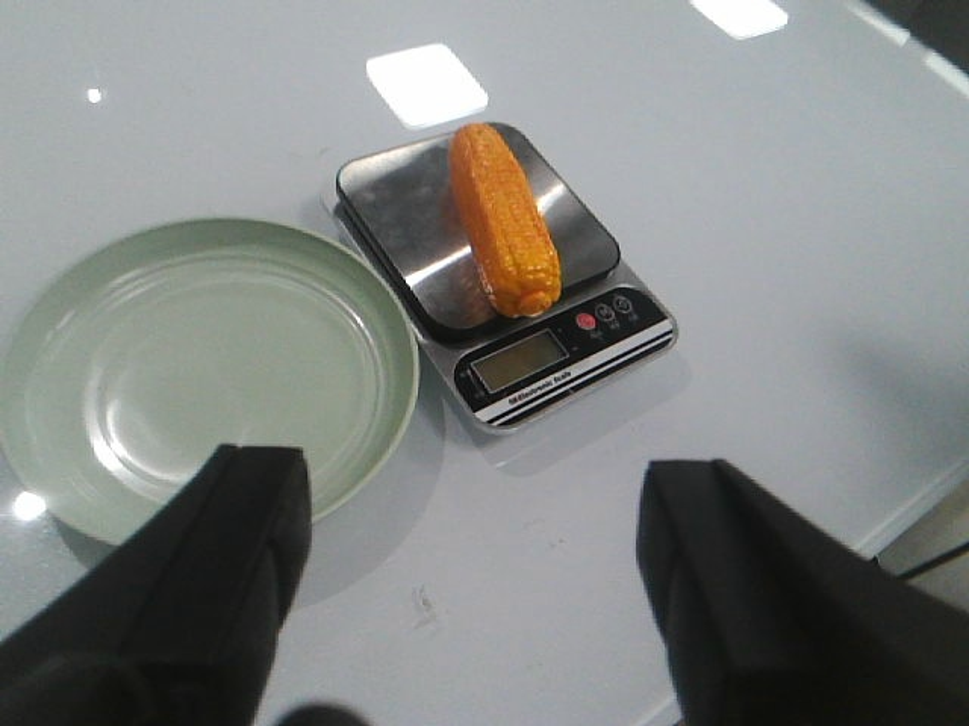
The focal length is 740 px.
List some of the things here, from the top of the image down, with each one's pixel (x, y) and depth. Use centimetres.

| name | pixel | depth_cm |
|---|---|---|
| digital kitchen scale | [397, 206] | 44.4 |
| orange toy corn | [514, 251] | 38.6 |
| light green plate | [162, 347] | 39.6 |

